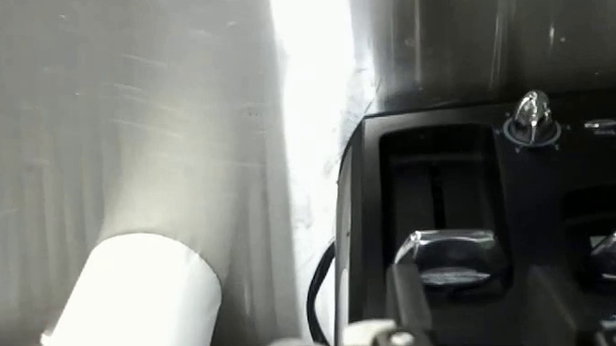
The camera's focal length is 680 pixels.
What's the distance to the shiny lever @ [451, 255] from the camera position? Around 0.273 m.
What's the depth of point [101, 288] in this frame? Around 0.396 m.
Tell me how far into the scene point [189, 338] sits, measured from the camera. Around 0.398 m.
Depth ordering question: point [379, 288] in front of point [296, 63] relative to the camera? Yes.
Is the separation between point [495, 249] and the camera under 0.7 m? Yes.
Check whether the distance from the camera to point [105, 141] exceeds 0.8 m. No.
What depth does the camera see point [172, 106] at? Around 0.379 m.
